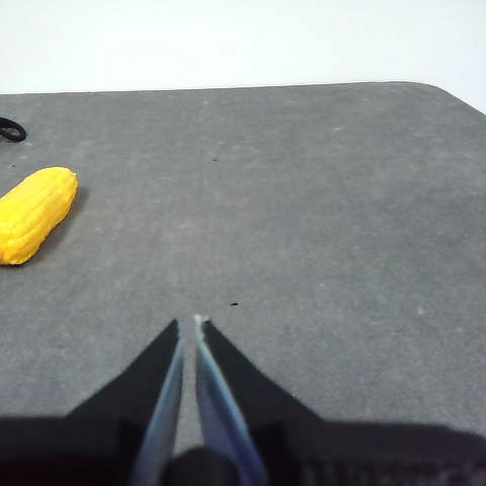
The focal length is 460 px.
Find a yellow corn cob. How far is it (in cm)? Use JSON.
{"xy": [16, 223], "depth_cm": 33.3}
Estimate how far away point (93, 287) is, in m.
0.33
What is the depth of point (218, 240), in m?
0.37
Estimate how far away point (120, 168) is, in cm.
49.0
